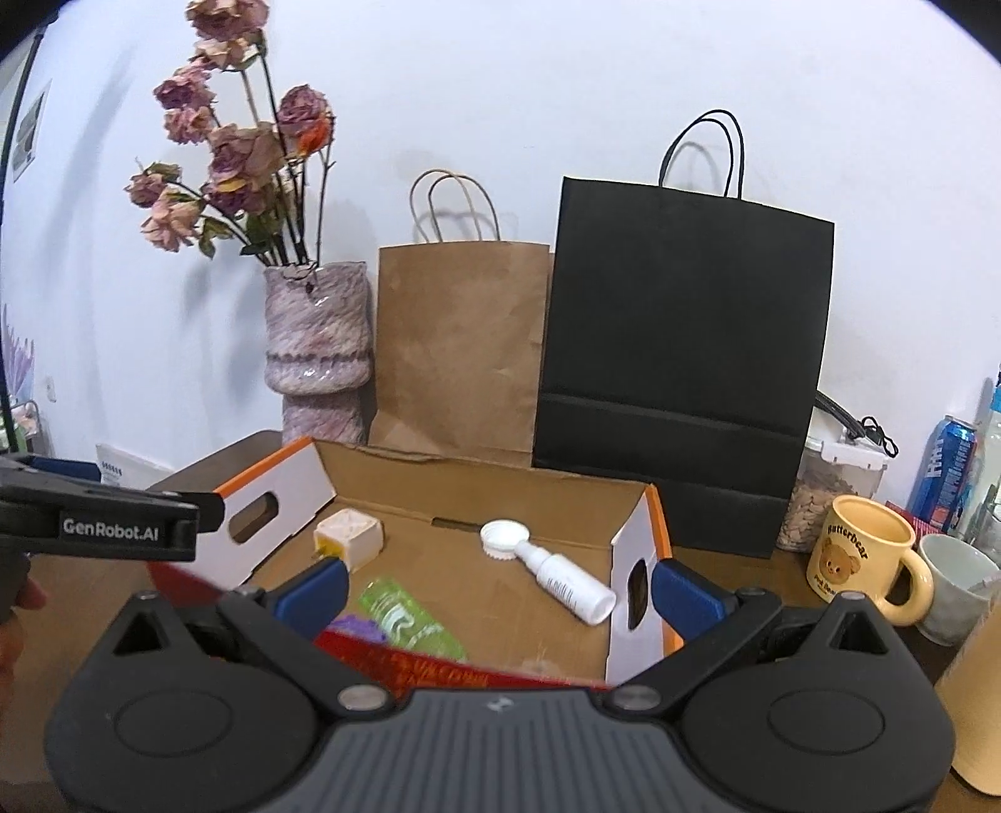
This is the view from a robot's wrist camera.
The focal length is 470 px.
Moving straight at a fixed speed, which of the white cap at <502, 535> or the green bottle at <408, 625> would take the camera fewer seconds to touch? the green bottle
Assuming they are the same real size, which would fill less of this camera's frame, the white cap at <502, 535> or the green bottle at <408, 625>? the white cap
